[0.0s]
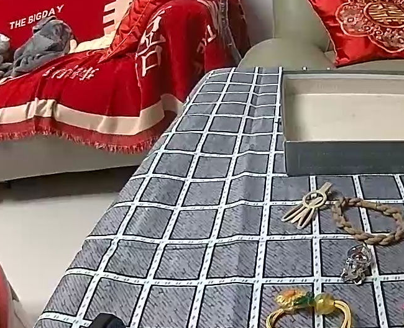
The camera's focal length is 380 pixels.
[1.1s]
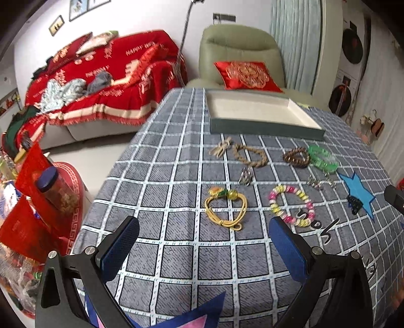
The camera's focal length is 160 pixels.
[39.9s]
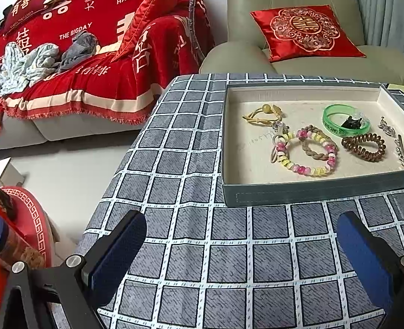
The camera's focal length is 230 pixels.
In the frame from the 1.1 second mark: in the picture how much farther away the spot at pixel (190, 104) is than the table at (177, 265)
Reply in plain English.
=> 27.7 cm behind.
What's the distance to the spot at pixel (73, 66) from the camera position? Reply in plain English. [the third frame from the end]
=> The camera is 122.2 cm from the spot at pixel (73, 66).
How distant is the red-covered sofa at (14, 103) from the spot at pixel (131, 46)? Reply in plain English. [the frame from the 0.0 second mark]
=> Best guess: 43.3 cm.
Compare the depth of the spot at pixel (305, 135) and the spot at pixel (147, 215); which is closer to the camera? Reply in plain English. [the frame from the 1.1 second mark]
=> the spot at pixel (147, 215)
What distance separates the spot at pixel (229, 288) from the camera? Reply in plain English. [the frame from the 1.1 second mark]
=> It's about 11.8 cm away.
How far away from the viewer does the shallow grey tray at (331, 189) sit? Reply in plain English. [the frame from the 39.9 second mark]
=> About 20.0 cm from the camera.
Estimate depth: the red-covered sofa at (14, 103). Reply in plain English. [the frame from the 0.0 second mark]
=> Depth: 116.8 cm.
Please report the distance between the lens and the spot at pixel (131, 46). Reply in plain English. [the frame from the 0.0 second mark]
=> It's roughly 116.2 cm from the lens.
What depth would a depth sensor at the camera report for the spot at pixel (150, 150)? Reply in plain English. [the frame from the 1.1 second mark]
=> 26.3 cm or so.
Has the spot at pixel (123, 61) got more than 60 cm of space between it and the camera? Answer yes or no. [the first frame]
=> yes
